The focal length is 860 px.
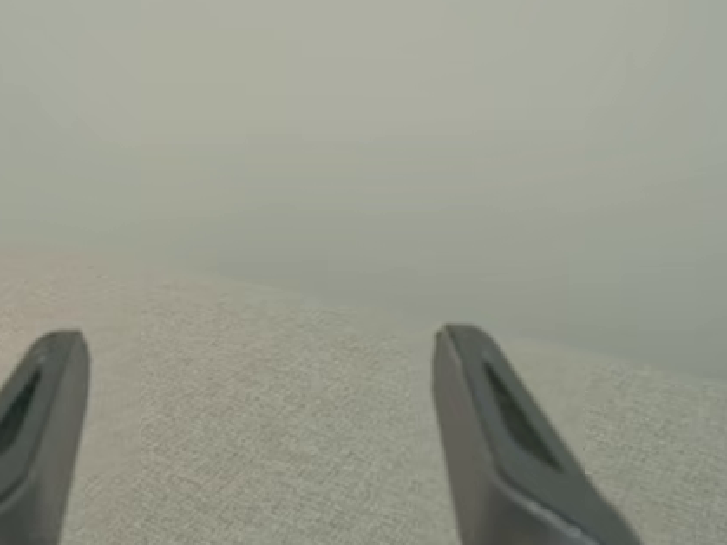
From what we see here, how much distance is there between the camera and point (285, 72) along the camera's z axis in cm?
75.8

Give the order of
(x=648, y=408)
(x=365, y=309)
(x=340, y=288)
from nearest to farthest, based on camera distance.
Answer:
(x=648, y=408) < (x=365, y=309) < (x=340, y=288)

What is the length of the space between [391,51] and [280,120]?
0.134m

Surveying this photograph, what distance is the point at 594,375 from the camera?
1.430 ft

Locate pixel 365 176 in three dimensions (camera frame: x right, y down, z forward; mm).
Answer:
(0, -87, 769)

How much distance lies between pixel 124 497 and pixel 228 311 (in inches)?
7.26

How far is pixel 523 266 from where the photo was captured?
0.740 m

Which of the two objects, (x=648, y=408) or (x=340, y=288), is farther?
(x=340, y=288)

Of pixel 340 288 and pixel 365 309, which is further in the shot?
pixel 340 288

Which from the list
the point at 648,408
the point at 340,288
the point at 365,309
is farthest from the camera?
the point at 340,288

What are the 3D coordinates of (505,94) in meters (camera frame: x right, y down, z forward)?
(0.109, -0.139, 0.678)

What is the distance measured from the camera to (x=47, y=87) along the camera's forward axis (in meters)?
0.902

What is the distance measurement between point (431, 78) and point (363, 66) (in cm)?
6.0

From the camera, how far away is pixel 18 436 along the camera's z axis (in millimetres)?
88

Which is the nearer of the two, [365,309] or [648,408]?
[648,408]

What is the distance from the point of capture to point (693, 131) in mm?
632

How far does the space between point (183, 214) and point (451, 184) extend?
1.015ft

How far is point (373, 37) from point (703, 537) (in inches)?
19.15

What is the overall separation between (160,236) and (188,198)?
0.232 feet

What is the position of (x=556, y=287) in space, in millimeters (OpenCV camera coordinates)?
(155, 11, 736)

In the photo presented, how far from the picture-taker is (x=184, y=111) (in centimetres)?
82.9

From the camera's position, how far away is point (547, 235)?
71.9cm

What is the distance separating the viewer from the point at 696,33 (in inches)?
23.66
